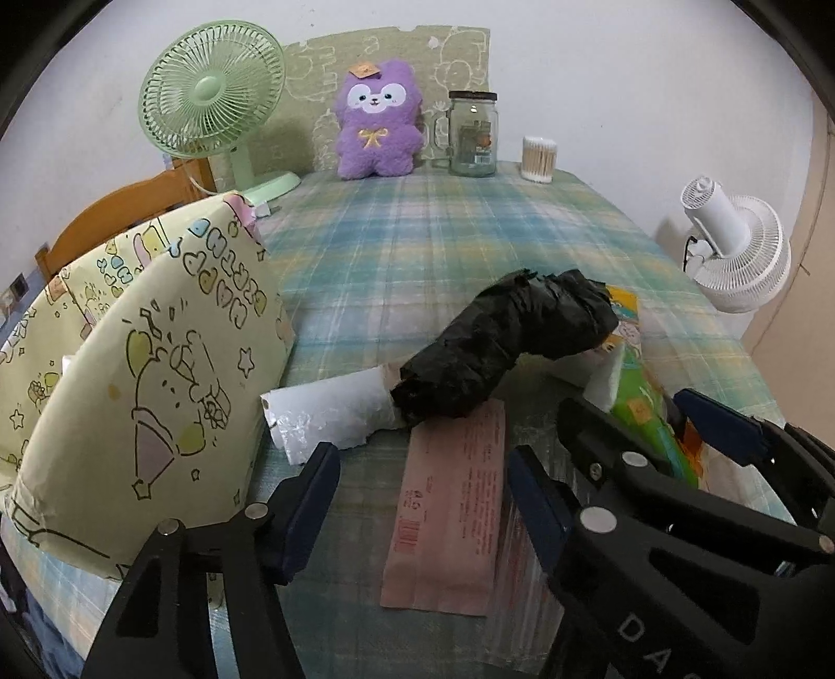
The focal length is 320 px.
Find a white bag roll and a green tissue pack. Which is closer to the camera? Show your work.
White bag roll: at (323, 413), depth ~ 13.1 cm
Green tissue pack: at (646, 423), depth ~ 8.6 cm
Depths: 8.6 < 13.1
Answer: green tissue pack
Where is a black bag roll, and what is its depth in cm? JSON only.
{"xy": [500, 345], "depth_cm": 11.4}
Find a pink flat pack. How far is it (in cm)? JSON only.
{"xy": [448, 517], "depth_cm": 11.1}
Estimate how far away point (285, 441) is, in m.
0.124
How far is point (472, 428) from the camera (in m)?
0.131
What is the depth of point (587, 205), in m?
0.356
